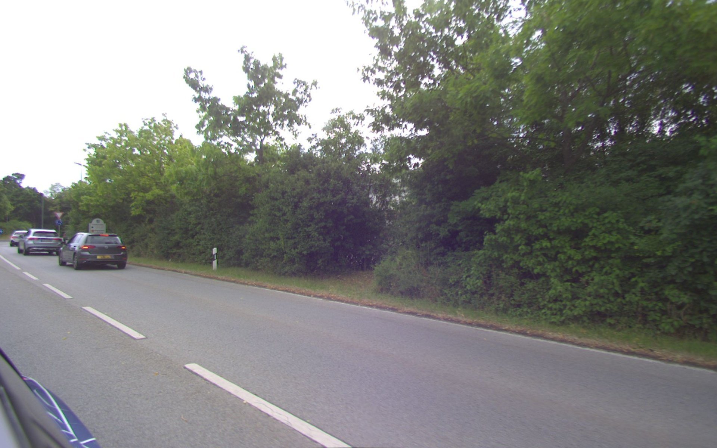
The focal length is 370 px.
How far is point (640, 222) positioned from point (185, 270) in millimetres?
15379

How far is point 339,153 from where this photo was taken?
16.4m

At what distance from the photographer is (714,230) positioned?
4995mm

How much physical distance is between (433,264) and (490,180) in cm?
263

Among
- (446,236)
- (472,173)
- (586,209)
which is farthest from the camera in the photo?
(446,236)

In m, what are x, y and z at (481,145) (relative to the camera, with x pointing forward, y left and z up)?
(9.13, -3.14, 1.84)

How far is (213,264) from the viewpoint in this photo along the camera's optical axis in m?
16.7

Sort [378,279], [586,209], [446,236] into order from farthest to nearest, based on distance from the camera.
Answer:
[378,279]
[446,236]
[586,209]

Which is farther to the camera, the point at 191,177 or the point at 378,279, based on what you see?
the point at 191,177

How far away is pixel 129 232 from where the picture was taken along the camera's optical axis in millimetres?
25765

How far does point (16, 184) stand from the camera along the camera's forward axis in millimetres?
79570

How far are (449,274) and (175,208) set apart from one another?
18.3 meters

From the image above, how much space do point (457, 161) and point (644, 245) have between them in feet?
15.4

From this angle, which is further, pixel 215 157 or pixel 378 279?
pixel 215 157

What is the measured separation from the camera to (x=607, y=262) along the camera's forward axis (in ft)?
20.4

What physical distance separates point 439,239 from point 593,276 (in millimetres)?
4254

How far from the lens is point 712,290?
5.20 m

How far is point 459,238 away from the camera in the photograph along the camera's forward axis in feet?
30.6

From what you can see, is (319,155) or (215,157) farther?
(319,155)

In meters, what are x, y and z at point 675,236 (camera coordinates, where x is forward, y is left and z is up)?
(6.22, -5.38, -0.22)

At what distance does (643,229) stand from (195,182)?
1418 cm

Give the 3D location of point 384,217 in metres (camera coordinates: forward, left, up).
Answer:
(14.65, -1.24, 0.21)

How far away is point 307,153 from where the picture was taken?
1479 centimetres
